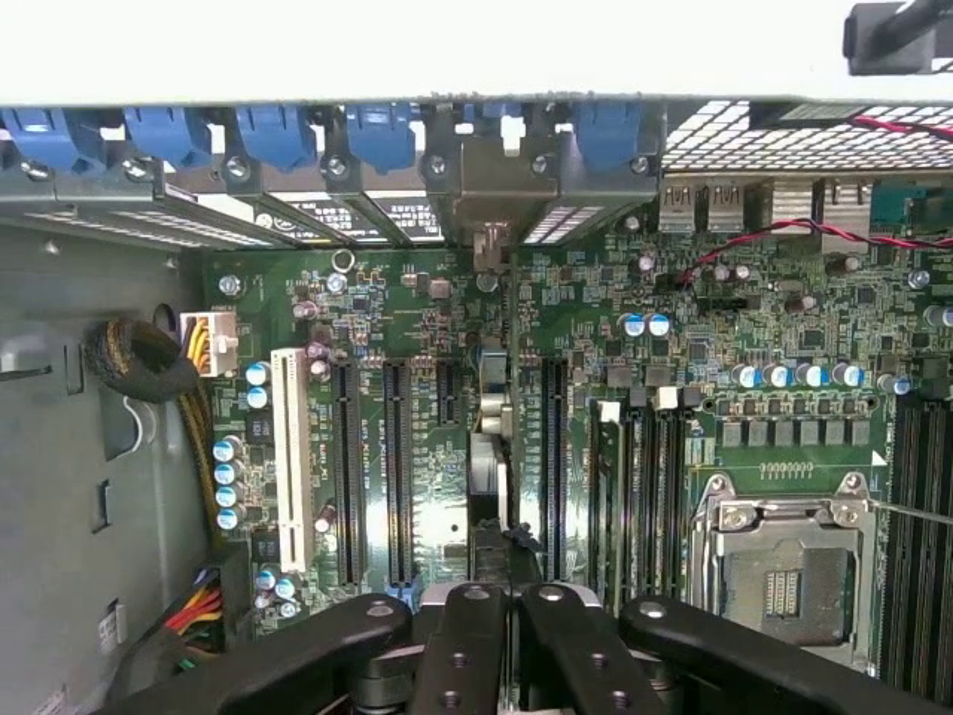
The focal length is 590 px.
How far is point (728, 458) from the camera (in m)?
0.235
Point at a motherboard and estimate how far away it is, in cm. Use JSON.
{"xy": [703, 428], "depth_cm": 23.3}
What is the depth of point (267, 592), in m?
0.234
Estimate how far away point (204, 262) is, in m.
0.225
